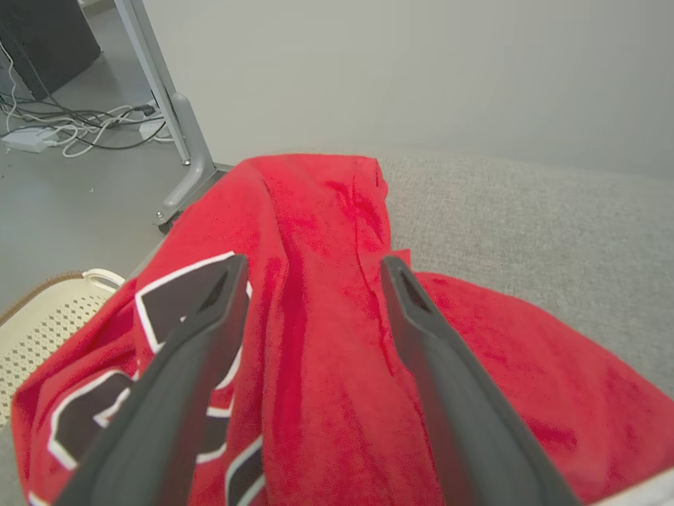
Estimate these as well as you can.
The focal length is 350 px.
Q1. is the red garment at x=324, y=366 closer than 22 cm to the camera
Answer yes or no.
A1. Yes.

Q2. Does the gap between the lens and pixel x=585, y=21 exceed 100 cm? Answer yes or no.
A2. No.

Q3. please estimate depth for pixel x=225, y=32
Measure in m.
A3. About 0.573 m.

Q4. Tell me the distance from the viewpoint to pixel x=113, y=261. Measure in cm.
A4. About 76.6 cm.

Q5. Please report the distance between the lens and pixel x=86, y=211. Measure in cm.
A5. About 90.4 cm.

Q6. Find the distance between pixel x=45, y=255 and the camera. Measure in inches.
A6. About 32.2 in.

